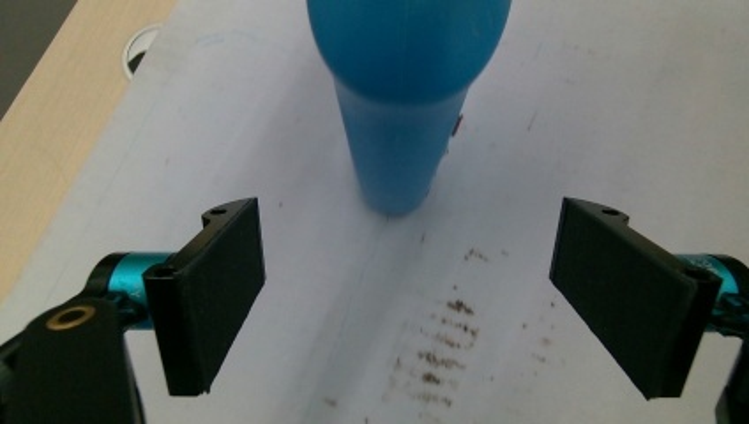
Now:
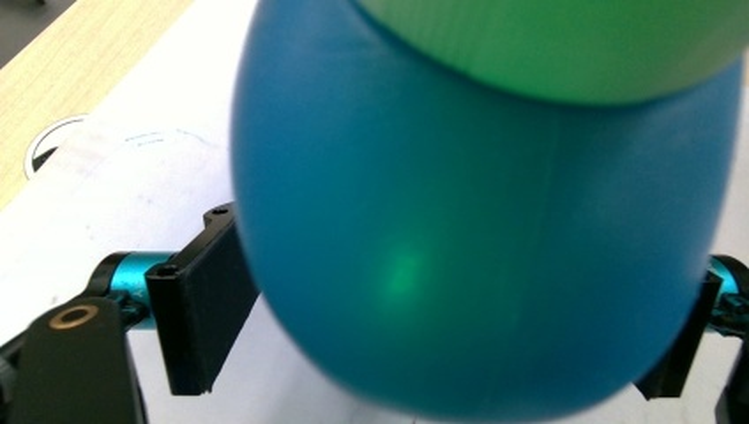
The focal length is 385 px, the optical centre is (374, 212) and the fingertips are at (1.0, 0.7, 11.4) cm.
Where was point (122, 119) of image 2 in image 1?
[191, 24]
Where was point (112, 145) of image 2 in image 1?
[186, 47]
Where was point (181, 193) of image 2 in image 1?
[242, 81]
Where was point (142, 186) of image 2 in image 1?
[212, 77]
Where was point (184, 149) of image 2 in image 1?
[240, 46]
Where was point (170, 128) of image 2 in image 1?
[228, 29]
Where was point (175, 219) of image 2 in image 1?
[240, 102]
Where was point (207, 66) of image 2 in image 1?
out of view
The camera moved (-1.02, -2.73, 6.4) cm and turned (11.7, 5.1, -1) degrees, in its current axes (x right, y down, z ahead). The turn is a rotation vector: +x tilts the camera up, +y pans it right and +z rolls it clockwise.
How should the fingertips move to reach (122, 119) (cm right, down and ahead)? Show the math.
Match in image 1: (191, 24)
Lens distortion: small
With the camera's turn undone = (191, 24) rotated by (-11.7, -5.1, 1) degrees = (166, 104)
Shift in x = 166 - 122 = 44 px
Pixels from centre = 166 - 374 = -208 px
Depth = (focal length × move right - pixels from centre × move ahead) / shift = (385 × (-1.02) - (-208) × 6.4) / 44 = (-392.7 - (-1331.2)) / 44 = 938.5 / 44 = 21.3 cm
Right of the camera ≈ -14.1 cm
Down from the camera ≈ -5.2 cm
From the fingertips = (right, down, depth) - fingertips = (-14.1, -5.2, 21.3) - (1.0, 0.7, 11.4) = (-15.1, -5.9, 9.9) cm
Between the fingers? no
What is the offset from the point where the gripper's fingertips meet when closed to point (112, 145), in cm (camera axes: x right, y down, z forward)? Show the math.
Match in image 1: (186, 47)
Lens distortion: small
With the camera's turn undone = (186, 47) rotated by (-11.7, -5.1, 1) degrees = (158, 125)
Shift in x = 158 - 112 = 46 px
Pixels from centre = 158 - 374 = -216 px
Depth = (focal length × move right - pixels from centre × move ahead) / shift = (385 × (-1.02) - (-216) × 6.4) / 46 = (-392.7 - (-1382.4)) / 46 = 989.7 / 46 = 21.5 cm
Right of the camera ≈ -14.8 cm
Down from the camera ≈ -3.8 cm
From the fingertips = (right, down, depth) - fingertips = (-14.8, -3.8, 21.5) - (1.0, 0.7, 11.4) = (-15.8, -4.5, 10.1) cm
Between the fingers? no
